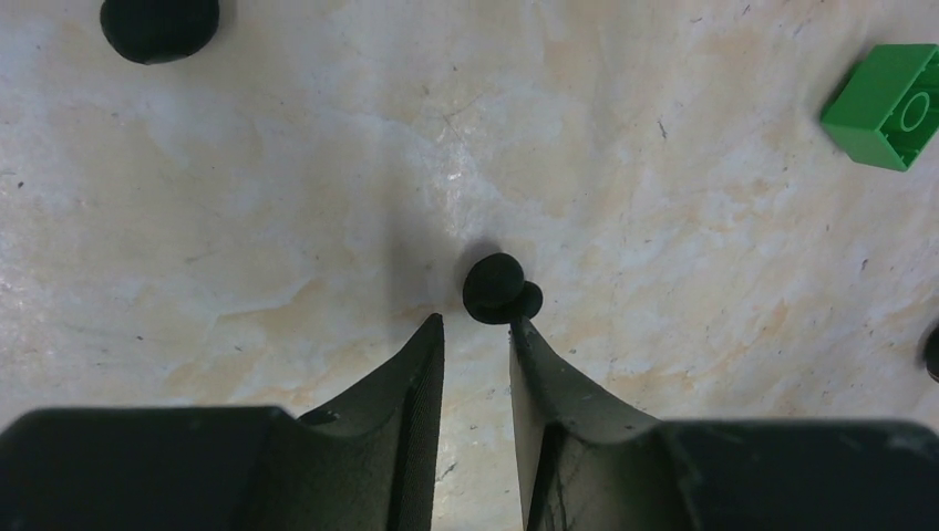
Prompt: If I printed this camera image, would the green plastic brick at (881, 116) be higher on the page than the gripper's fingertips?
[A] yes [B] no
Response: A

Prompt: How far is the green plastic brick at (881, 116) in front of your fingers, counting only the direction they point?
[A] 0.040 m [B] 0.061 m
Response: B

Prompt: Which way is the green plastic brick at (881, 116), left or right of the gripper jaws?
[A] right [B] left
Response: A

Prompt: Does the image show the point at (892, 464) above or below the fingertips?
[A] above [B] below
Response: B

